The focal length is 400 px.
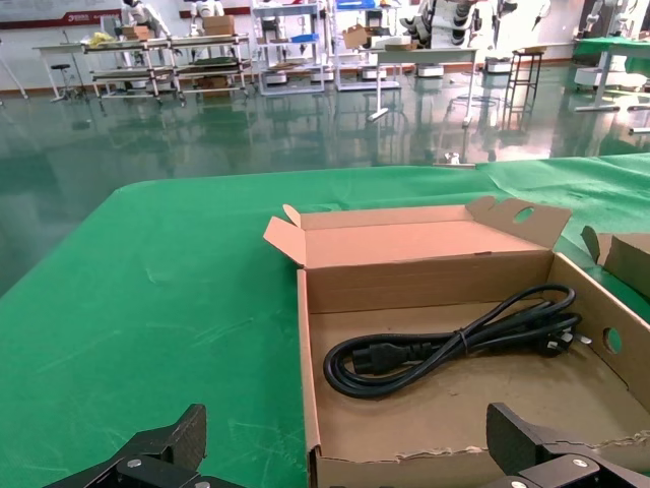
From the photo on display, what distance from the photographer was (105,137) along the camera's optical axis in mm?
3811

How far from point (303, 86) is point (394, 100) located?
127.9 centimetres

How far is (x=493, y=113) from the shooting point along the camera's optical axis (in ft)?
12.685

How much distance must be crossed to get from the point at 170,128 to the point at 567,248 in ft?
13.373

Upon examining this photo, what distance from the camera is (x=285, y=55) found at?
4942 mm

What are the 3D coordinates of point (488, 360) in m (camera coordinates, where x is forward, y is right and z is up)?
(0.346, 0.145, -0.103)

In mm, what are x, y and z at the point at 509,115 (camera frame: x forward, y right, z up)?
(3763, 1779, 1203)

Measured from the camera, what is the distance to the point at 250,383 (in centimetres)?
33.1

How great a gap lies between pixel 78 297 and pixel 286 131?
3362mm

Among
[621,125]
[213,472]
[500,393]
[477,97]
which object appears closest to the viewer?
[213,472]

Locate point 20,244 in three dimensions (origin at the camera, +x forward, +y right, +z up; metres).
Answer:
(2.126, -1.627, -0.013)

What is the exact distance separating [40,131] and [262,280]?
4.800 m

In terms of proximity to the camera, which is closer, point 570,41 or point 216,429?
point 216,429

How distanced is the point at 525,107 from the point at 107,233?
14.280 ft

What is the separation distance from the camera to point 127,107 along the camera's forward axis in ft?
15.870

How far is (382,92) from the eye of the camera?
484.8 centimetres

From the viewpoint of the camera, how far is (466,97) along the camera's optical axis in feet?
14.749

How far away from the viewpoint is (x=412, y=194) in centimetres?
66.3

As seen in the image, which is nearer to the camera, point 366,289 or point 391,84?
point 366,289

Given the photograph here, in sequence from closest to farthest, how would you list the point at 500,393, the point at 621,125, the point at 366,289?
the point at 500,393
the point at 366,289
the point at 621,125

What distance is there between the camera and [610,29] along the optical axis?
4.048 meters

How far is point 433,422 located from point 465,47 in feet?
11.021
